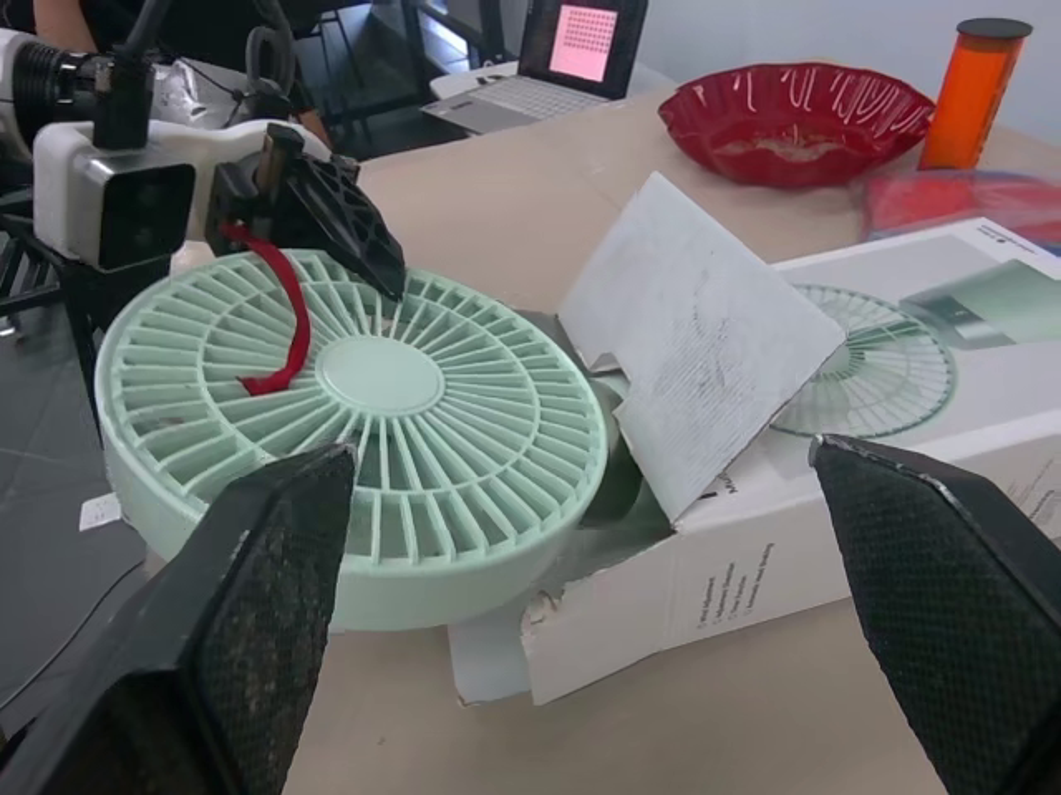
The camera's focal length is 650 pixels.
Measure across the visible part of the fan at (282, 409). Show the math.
True size ~ 14.0 cm
Opposite edges: (106, 339), (574, 526)
Size in the image = sqrt((574 - 106)**2 + (526 - 339)**2) = 504 px
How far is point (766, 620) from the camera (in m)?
0.272
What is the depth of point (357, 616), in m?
0.158
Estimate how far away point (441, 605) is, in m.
0.165
